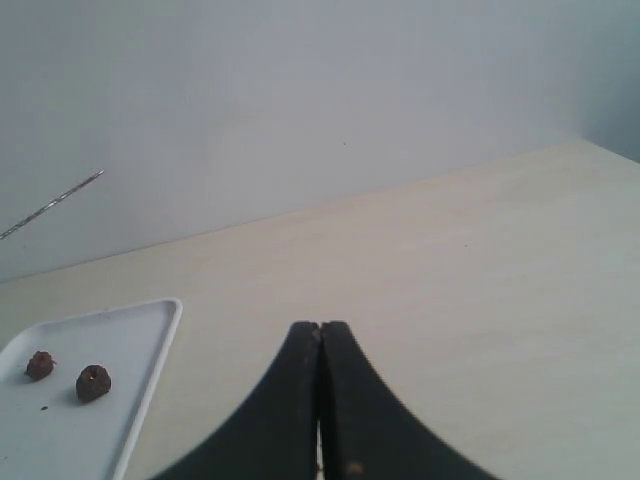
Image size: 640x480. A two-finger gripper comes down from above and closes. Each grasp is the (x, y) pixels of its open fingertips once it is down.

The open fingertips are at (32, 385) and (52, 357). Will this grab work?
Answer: Yes

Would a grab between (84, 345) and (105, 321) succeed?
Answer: No

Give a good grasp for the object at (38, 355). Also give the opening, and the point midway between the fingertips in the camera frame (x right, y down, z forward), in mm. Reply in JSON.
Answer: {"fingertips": [[32, 384], [54, 357]], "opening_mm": 36, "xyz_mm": [-263, 145, 476]}

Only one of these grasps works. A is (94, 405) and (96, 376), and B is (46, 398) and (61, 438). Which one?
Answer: A

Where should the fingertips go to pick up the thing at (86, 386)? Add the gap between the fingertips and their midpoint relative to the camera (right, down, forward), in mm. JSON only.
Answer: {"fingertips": [[58, 420], [130, 361]], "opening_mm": 73, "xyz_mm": [-194, 148, 434]}

